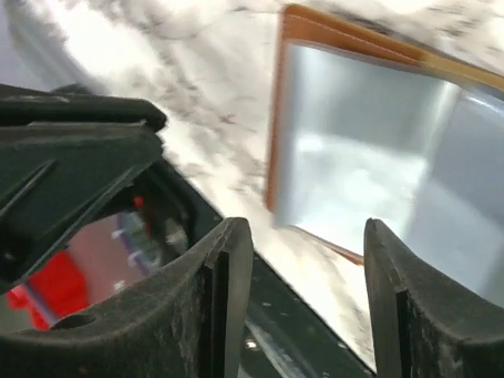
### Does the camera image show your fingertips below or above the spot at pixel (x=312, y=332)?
Above.

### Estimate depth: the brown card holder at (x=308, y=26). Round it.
8 in.

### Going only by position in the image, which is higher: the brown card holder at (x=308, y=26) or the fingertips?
The brown card holder at (x=308, y=26).

